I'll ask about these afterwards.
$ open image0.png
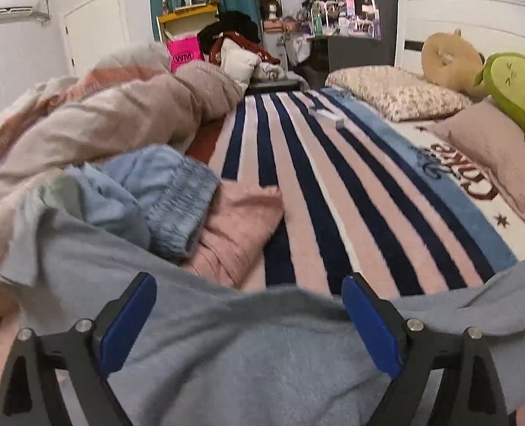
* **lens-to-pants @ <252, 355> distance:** 16.5 centimetres
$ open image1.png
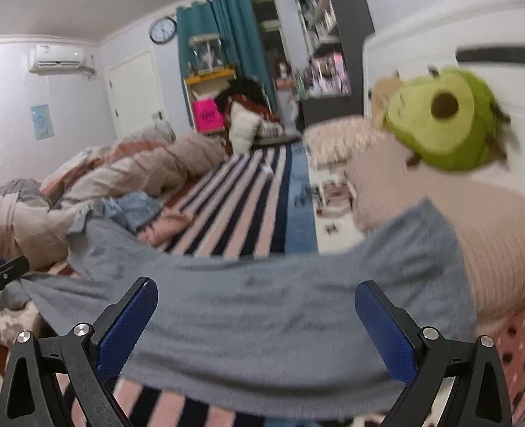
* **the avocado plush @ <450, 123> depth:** 39.5 centimetres
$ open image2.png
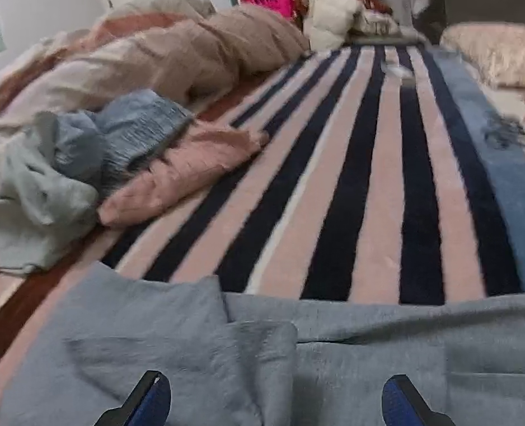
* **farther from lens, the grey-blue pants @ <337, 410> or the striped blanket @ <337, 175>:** the striped blanket
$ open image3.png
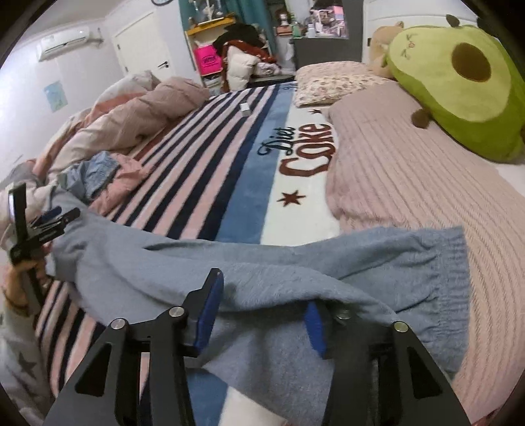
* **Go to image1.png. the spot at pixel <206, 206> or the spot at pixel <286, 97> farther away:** the spot at pixel <286, 97>
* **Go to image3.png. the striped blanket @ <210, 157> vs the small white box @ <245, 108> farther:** the small white box
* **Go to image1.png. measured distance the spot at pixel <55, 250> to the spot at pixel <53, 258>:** 3.1 centimetres
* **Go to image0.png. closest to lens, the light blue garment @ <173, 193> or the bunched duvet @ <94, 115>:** the light blue garment
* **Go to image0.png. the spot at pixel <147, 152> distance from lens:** 28.7 centimetres
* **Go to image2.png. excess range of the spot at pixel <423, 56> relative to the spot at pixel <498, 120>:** 41.9 centimetres
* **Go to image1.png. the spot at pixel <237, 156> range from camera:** 137.8 centimetres
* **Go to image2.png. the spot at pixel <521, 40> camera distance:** 68.4 centimetres
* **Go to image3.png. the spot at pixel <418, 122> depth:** 22.8 centimetres
